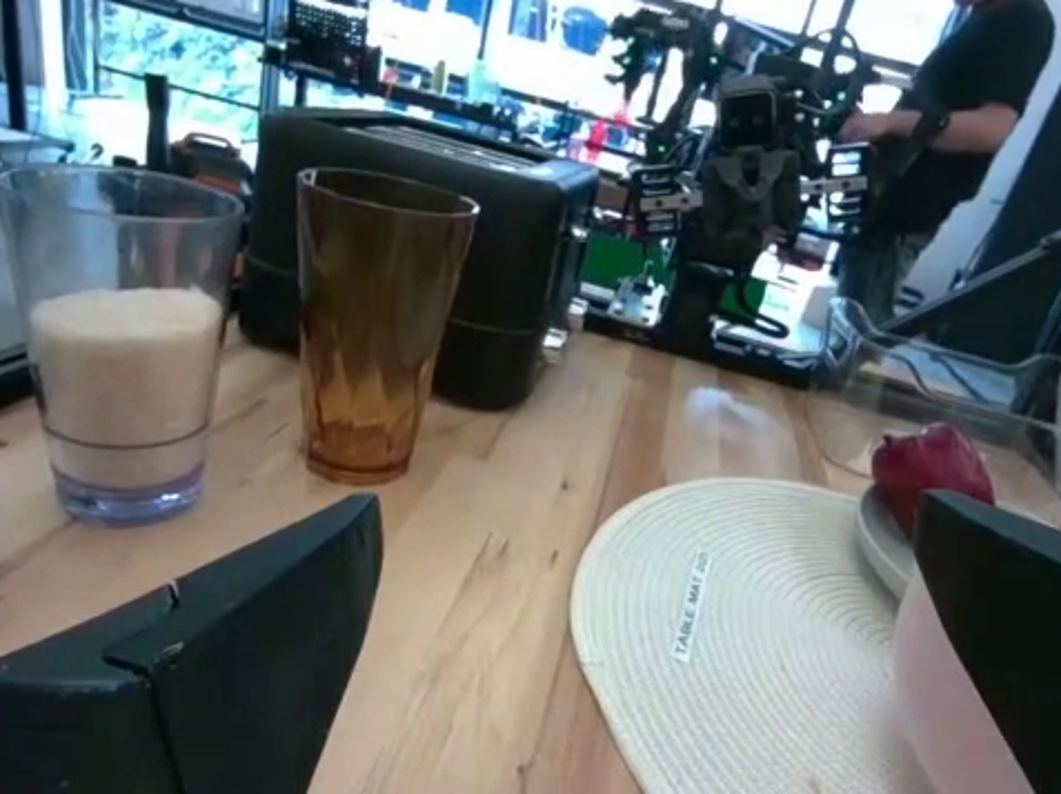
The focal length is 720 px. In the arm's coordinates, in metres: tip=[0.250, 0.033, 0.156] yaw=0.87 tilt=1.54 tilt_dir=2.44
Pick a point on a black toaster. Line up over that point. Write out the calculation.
Black toaster: pixel (530, 190)
Where the gripper would land: below the image
Error right in the image ~ -0.051 m
Error up in the image ~ 0.408 m
Image right, in the arm's axes = (cos(yaw), sin(yaw)) = (cos(0.87), sin(0.87)) = (0.645, 0.764)
Image up, in the arm's axes = (-sin(yaw), cos(yaw)) = (-0.764, 0.645)
Move = error right * image right + error up * image up = -0.051 * (0.645, 0.764) + 0.408 * (-0.764, 0.645) = (-0.345, 0.224) m
Target = tip + move = (0.250, 0.033) + (-0.345, 0.224) = (-0.095, 0.257) m
Distance to move = sqrt((-0.345)**2 + 0.224**2) = 0.411 m
Lined up already (within 0.02 m)? 0.411 >= 0.02, so no
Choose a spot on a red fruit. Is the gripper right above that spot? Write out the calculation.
Red fruit: pixel (926, 461)
Where the gripper would land: below the image
Error right in the image ~ 0.241 m
Error up in the image ~ 0.328 m
Image right, in the arm's axes = (cos(yaw), sin(yaw)) = (cos(0.87), sin(0.87)) = (0.645, 0.764)
Image up, in the arm's axes = (-sin(yaw), cos(yaw)) = (-0.764, 0.645)
Move = error right * image right + error up * image up = 0.241 * (0.645, 0.764) + 0.328 * (-0.764, 0.645) = (-0.095, 0.396) m
Target = tip + move = (0.250, 0.033) + (-0.095, 0.396) = (0.155, 0.429) m
Distance to move = sqrt((-0.095)**2 + 0.396**2) = 0.407 m
Lined up (within 0.02 m)? 0.407 >= 0.02, so no
